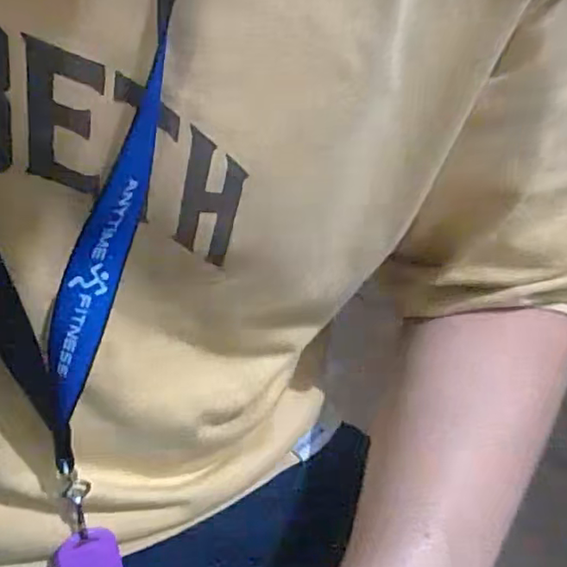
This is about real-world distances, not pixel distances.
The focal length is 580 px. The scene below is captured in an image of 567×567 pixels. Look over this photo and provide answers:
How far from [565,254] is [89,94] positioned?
226 mm

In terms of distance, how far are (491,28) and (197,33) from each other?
100 millimetres

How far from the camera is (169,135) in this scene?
7.58 inches

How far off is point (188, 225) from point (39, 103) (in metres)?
0.064

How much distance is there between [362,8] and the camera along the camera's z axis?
0.182m

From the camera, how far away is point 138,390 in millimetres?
258

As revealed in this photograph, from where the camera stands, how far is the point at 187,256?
22.6 centimetres

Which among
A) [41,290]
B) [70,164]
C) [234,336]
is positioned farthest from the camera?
[234,336]

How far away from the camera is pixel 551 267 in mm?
285

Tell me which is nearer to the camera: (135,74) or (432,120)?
(135,74)

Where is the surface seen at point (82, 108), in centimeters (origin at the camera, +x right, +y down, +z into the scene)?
(-6.4, -5.6, 18.7)

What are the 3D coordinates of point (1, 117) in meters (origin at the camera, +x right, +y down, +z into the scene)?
(-0.090, -0.053, 0.185)

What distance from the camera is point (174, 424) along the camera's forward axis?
278 mm

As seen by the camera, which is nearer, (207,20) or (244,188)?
(207,20)

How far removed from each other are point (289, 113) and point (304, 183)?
0.098 feet

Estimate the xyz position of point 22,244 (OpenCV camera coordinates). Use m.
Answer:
(-0.095, -0.014, 0.211)

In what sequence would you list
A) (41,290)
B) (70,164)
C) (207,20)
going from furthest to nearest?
(41,290) > (70,164) > (207,20)

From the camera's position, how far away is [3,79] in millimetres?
178

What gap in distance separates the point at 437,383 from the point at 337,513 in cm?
12.4

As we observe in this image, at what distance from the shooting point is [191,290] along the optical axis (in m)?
0.240

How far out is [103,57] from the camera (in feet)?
0.587

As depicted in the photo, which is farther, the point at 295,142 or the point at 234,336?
the point at 234,336

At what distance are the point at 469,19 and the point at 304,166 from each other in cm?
7.2
